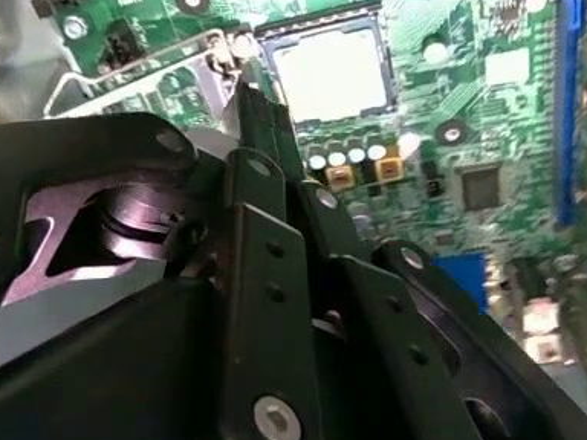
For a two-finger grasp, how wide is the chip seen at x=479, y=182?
14 millimetres.
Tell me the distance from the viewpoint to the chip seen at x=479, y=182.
233 millimetres.
